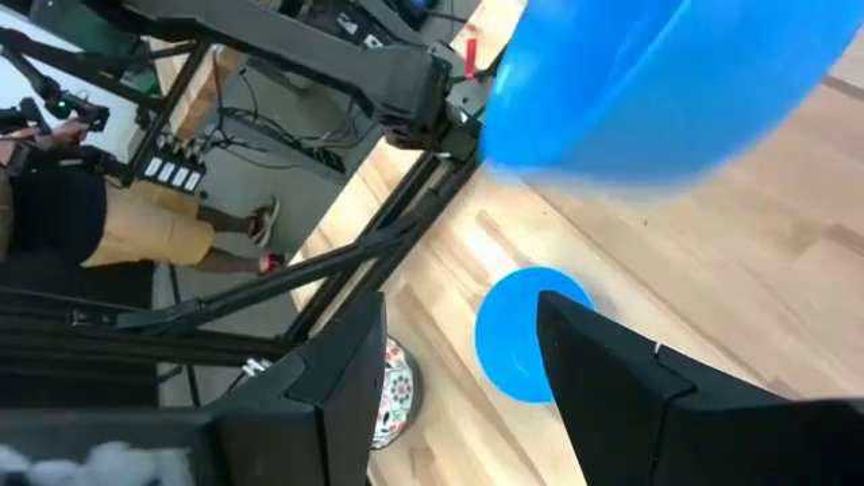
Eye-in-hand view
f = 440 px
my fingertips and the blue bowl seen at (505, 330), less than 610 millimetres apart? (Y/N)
Y
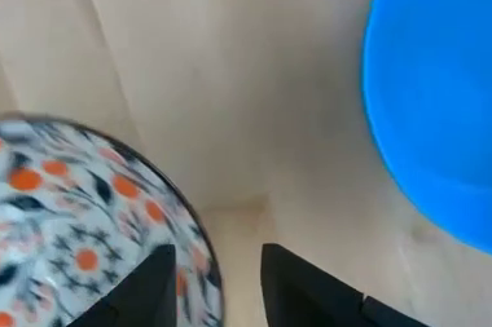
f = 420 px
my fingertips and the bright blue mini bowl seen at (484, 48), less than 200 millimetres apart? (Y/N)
Y
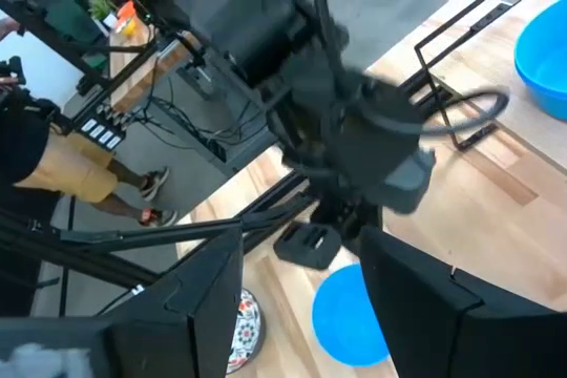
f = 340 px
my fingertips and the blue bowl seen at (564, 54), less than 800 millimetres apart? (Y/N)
Y
